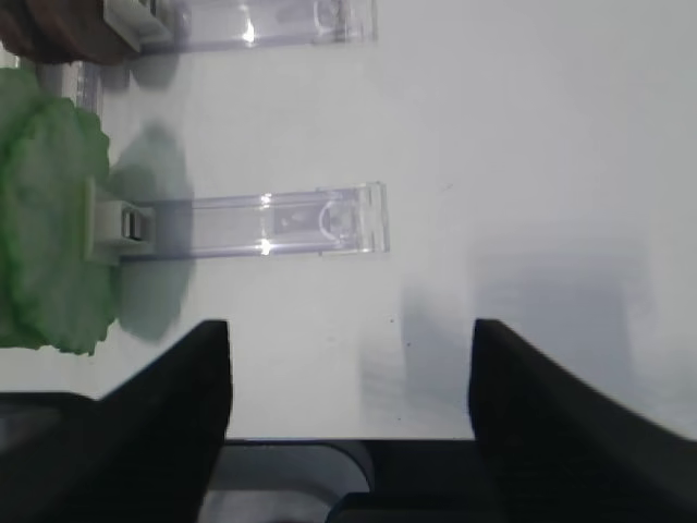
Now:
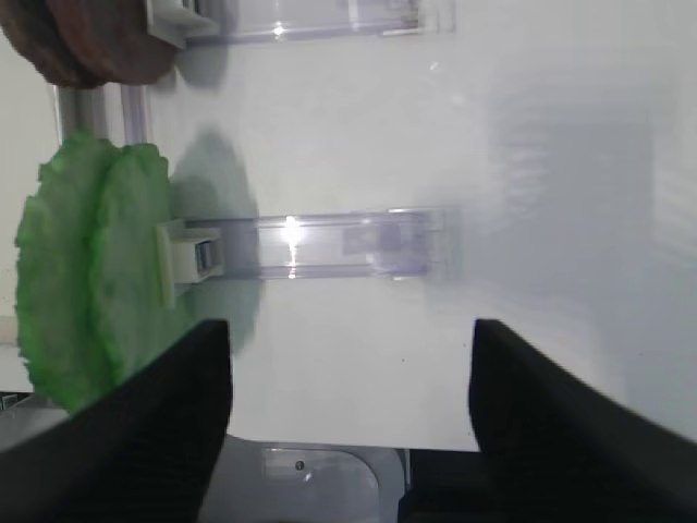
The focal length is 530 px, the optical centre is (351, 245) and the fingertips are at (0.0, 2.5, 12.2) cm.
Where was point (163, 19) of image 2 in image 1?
[121, 14]
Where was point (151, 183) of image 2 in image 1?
[88, 144]
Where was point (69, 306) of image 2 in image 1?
out of view
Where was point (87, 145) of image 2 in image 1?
[26, 80]
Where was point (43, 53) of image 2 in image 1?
[4, 15]
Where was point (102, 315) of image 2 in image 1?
[10, 213]
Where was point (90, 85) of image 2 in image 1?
[45, 57]
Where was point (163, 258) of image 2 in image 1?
[88, 210]
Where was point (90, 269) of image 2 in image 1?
[6, 167]
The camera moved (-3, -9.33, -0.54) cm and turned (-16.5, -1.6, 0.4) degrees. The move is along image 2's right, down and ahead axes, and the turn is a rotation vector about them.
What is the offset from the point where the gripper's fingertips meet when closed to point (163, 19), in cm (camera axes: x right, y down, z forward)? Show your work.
Same point in image 1: (121, 14)
Lens distortion: small
Corrected for the turn = (121, 14) rotated by (16.5, 1.6, -0.4) degrees = (93, -193)
Shift in y = -193 − 19 = -212 px
Pixels from centre = -193 − 245 = -438 px
Depth = (focal length × move down − pixels from centre × move ahead) ÷ shift = (530 × (-9.33) − (-438) × (-0.54)) ÷ (-212) = (-4944.9 − 236.52) ÷ (-212) = -5181.42 ÷ (-212) = 24.4 cm
Right of the camera ≈ -8.5 cm
Down from the camera ≈ -10.3 cm
From the fingertips = (right, down, depth) − fingertips = (-8.5, -10.3, 24.4) − (0.0, 2.5, 12.2) = (-8.5, -12.8, 12.2) cm
Between the fingers? no
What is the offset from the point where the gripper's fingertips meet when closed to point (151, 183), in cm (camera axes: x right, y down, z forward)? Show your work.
Same point in image 1: (88, 144)
Lens distortion: small
Corrected for the turn = (88, 144) rotated by (16.5, 1.6, -0.4) degrees = (79, -24)
Shift in y = -24 − 183 = -207 px
Pixels from centre = -24 − 245 = -269 px
Depth = (focal length × move down − pixels from centre × move ahead) ÷ shift = (530 × (-9.33) − (-269) × (-0.54)) ÷ (-207) = (-4944.9 − 145.26) ÷ (-207) = -5090.16 ÷ (-207) = 24.6 cm
Right of the camera = (x − centre x) × depth ÷ focal length = (151 − 351) × 24.6 ÷ 530 = -9.3 cm
Down from the camera = (y − centre y) × depth ÷ focal length = (183 − 245) × 24.6 ÷ 530 = -2.9 cm
From the fingertips = (right, down, depth) − fingertips = (-9.3, -2.9, 24.6) − (0.0, 2.5, 12.2) = (-9.3, -5.4, 12.4) cm
Between the fingers? no
